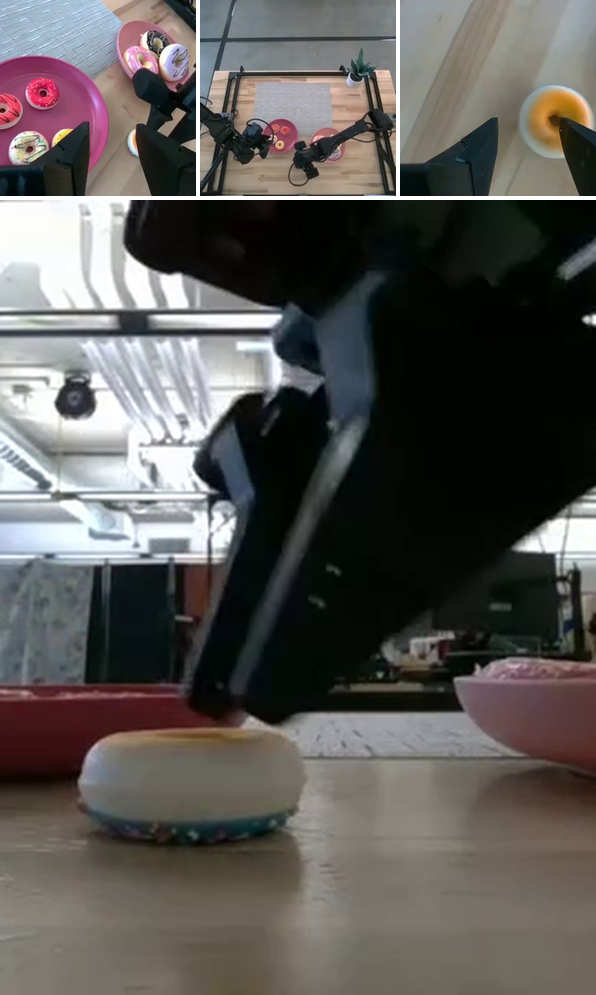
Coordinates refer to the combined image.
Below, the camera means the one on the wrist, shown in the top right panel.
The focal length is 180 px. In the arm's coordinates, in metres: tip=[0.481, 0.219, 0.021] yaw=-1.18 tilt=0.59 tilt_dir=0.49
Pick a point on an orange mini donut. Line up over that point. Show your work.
Orange mini donut: at (555, 123)
Going straight down, the gripper lands at: (531, 127)
Gap right in the picture ≈ 0.016 m
Gap up in the picture ≈ 0.002 m
Picture right, in the arm's axes = (cos(yaw), sin(yaw)) = (cos(-1.18), sin(-1.18)) = (0.381, -0.925)
Picture up, in the arm's axes = (-sin(yaw), cos(yaw)) = (0.925, 0.381)
Move = gap right * picture right + gap up * picture up = 0.016 * (0.381, -0.925) + 0.002 * (0.925, 0.381) = (0.008, -0.014) m
Target = tip + move = (0.481, 0.219) + (0.008, -0.014) = (0.489, 0.205) m
Length of the move = sqrt(0.008^2 + (-0.014)^2) = 0.016 m
Lined up before moving (within 0.02 m)? 0.016 < 0.02, so yes
